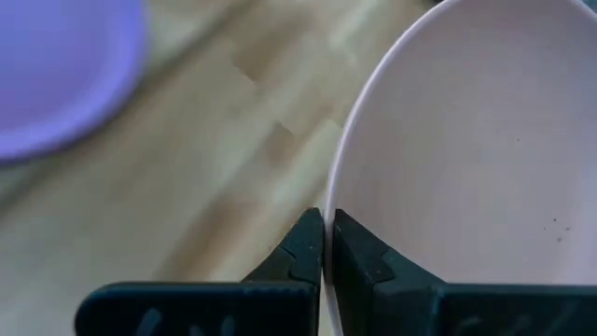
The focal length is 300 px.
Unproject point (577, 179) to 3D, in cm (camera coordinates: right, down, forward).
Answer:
(15.3, 0.5, 16.4)

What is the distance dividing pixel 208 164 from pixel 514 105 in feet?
0.808

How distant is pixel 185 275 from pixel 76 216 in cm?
10.1

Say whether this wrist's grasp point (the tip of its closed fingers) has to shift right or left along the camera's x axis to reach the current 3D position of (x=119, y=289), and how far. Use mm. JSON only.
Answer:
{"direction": "left", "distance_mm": 30}

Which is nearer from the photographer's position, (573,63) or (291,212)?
(573,63)

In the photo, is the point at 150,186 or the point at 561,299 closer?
the point at 561,299

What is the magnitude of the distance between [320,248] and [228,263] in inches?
8.96

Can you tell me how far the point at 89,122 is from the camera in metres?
0.217

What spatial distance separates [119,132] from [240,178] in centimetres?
11.6

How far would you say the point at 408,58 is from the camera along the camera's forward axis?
4.70 inches

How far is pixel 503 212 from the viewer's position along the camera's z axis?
0.160m

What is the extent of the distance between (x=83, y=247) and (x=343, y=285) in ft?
0.812

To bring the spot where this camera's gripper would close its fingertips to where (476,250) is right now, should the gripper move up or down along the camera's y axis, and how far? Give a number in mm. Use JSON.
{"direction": "down", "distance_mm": 23}

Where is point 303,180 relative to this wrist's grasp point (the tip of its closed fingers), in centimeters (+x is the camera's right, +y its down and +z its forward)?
(-0.7, -0.8, 22.0)

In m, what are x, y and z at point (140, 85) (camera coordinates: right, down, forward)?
(-0.154, -0.081, 0.288)

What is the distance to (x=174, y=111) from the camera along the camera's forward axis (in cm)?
29.5

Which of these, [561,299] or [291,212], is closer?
[561,299]

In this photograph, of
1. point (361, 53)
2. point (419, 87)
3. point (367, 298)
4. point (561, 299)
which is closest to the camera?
point (561, 299)

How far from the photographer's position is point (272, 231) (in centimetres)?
30.3

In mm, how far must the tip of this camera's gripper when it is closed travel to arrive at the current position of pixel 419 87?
71

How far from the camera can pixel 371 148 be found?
4.92 inches

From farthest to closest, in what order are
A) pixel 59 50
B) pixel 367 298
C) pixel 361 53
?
pixel 361 53 > pixel 59 50 > pixel 367 298

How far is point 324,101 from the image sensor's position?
0.366 m

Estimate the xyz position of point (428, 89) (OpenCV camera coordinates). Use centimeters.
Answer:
(5.6, -3.5, 13.1)

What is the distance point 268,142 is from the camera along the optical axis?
1.066 ft

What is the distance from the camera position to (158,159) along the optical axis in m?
0.278

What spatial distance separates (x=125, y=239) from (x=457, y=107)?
0.862ft
